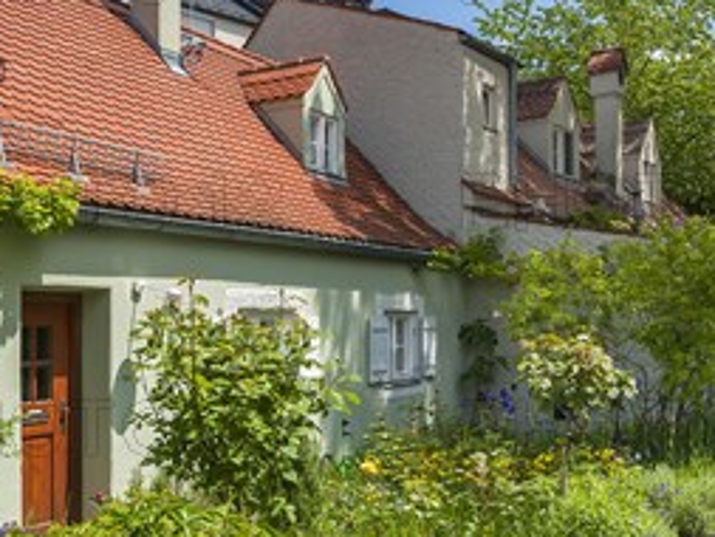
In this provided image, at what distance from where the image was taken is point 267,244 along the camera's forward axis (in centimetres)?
1171

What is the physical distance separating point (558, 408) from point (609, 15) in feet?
67.2

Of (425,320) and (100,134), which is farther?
(425,320)

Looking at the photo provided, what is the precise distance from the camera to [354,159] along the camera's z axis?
16.6 metres

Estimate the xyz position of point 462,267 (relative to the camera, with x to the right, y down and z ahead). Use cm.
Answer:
(158, -2, 1565)

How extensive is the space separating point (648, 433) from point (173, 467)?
885cm

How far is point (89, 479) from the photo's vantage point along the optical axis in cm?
950

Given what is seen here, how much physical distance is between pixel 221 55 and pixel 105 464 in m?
8.49

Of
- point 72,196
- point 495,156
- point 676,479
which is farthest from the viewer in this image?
point 495,156

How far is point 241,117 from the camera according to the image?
14165mm

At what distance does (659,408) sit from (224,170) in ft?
22.1

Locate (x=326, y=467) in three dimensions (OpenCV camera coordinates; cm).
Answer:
(-31, 183, 883)

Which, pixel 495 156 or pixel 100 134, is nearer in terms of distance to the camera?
pixel 100 134

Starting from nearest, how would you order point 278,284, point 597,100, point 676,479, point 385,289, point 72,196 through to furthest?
point 72,196 < point 676,479 < point 278,284 < point 385,289 < point 597,100

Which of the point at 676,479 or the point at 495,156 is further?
the point at 495,156

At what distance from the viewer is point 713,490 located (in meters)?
9.46

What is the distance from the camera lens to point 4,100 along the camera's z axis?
9.79m

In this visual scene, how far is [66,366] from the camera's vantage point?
31.4 feet

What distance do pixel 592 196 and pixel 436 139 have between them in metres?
5.91

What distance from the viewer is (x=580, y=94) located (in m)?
28.4

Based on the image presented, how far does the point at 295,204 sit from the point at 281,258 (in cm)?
115

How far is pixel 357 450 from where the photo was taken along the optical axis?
42.1 feet

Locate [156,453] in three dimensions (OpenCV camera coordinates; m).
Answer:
(-1.45, 1.34, 6.72)
